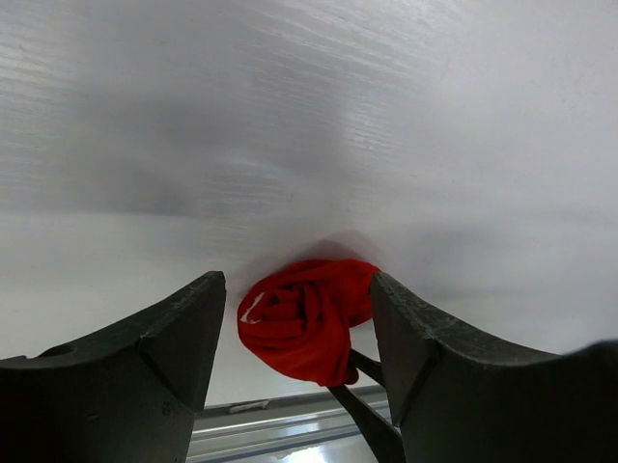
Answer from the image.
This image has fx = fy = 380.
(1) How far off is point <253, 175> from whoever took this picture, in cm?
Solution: 16.2 cm
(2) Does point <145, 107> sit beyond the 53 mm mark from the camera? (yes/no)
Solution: yes
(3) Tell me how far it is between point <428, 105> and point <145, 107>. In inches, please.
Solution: 4.6 in
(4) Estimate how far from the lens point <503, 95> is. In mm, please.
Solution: 178 mm
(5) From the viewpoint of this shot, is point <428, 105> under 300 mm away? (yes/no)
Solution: yes
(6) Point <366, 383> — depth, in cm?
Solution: 33.9 cm
